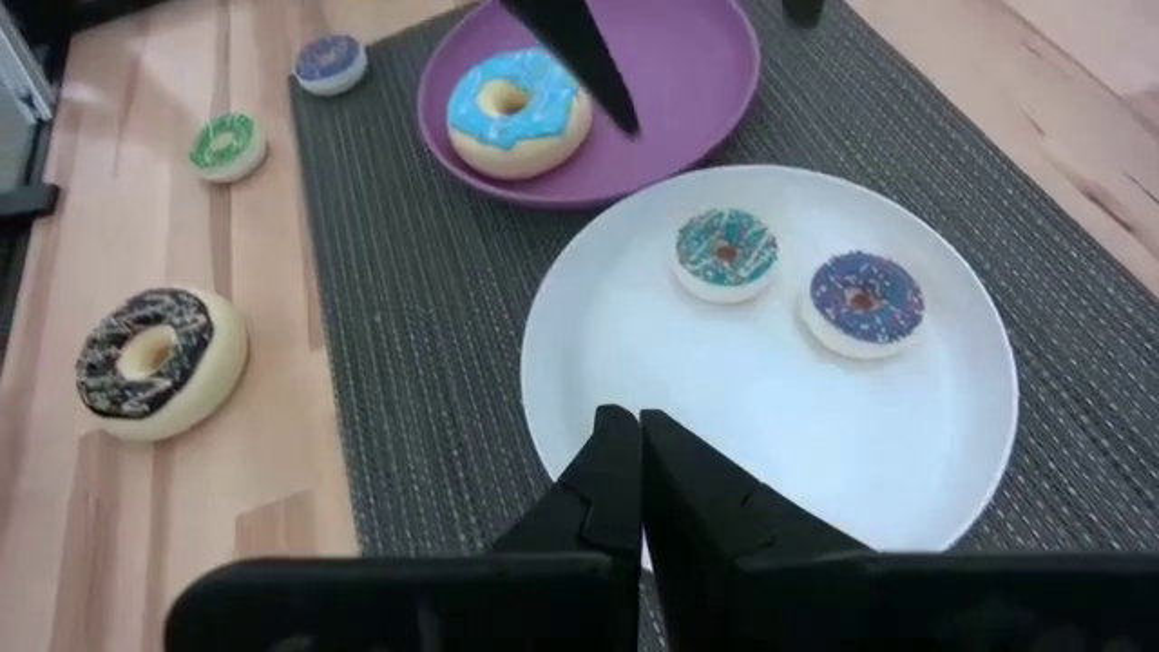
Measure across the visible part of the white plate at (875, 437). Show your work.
Actual span ~ 19.5 cm
Edges: (539, 292), (1016, 399)
Span in the image = sqrt((1016 - 539)**2 + (399 - 292)**2) = 489 px
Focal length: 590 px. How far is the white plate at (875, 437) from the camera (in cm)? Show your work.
Distance from the camera = focal length * actual span / span in the image = 590 * 19.5 / 489 = 23.5 cm
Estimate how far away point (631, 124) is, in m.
0.179
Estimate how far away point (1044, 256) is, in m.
0.268
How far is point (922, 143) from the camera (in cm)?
30.8
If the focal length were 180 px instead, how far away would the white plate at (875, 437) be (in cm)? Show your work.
Distance from the camera = focal length * actual span / span in the image = 180 * 19.5 / 489 = 7.2 cm
